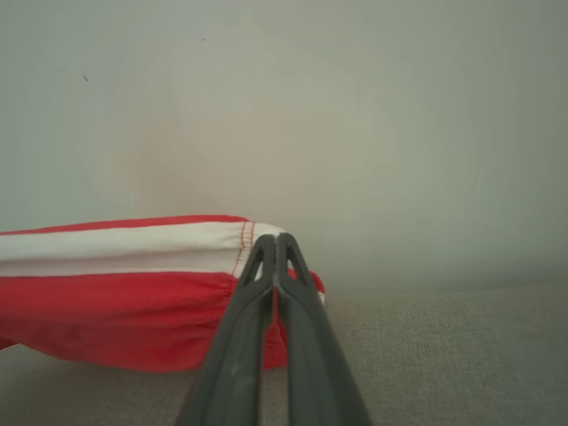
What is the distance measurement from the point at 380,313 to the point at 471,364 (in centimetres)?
6.0

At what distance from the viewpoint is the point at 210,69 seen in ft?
1.059

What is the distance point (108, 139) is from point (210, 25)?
20.0 centimetres

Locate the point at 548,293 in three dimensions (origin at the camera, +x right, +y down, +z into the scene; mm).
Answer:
(174, 52, 180)

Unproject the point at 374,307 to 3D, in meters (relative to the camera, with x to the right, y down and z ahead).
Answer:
(0.065, 0.067, 0.202)

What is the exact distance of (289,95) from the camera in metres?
0.314

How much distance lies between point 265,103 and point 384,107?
0.124 metres

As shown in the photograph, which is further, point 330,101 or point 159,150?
point 159,150

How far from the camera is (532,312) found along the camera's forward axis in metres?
0.169

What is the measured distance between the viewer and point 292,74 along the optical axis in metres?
0.305

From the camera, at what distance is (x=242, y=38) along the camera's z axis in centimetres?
30.8

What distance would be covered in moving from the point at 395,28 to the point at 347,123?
0.091m

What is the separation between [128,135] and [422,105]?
1.141ft

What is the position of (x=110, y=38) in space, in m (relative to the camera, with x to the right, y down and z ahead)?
(-0.199, -0.200, 0.343)

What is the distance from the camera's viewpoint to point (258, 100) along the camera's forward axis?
325mm

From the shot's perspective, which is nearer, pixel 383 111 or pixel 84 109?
pixel 383 111

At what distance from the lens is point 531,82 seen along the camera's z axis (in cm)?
26.1

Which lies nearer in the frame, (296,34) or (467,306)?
(467,306)

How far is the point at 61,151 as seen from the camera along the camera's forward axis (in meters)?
0.420

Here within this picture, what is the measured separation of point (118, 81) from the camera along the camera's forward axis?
0.358m

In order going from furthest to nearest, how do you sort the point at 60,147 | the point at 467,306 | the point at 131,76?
the point at 60,147 > the point at 131,76 > the point at 467,306

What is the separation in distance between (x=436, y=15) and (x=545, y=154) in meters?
0.175

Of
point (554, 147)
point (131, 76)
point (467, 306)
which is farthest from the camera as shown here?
point (131, 76)
